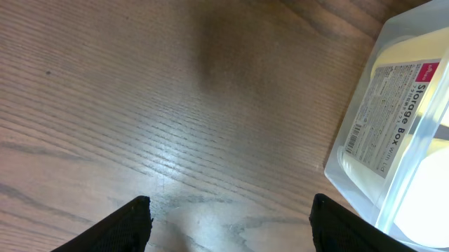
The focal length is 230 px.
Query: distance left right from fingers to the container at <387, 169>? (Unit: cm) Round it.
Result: right by 10
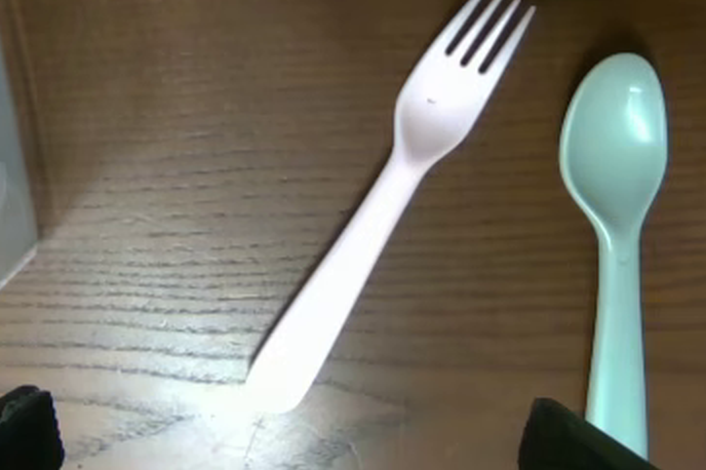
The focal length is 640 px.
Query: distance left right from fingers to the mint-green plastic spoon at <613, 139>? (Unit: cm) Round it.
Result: right by 10
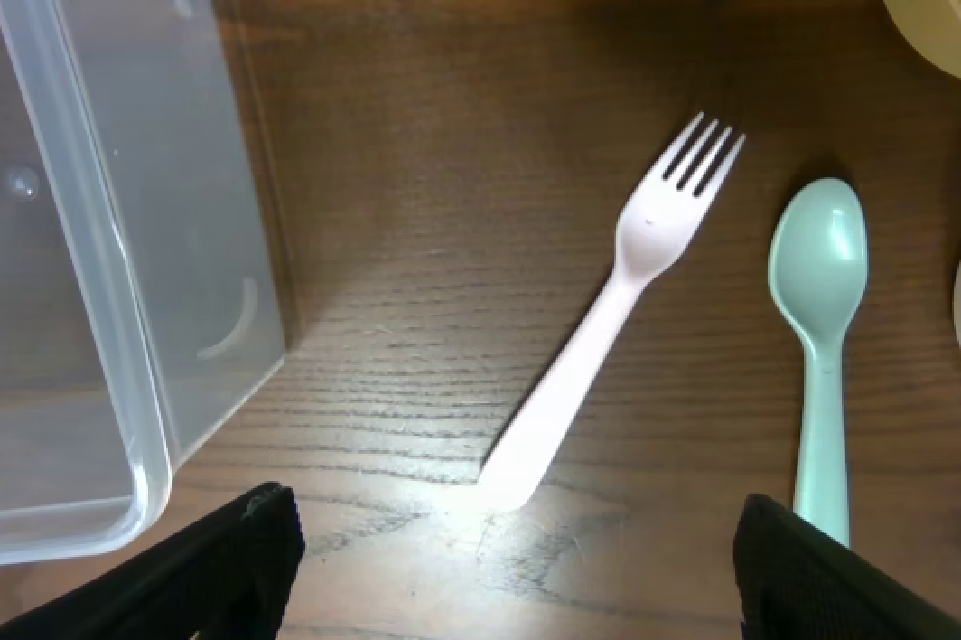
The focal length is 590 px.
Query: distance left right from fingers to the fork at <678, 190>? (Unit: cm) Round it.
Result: right by 6
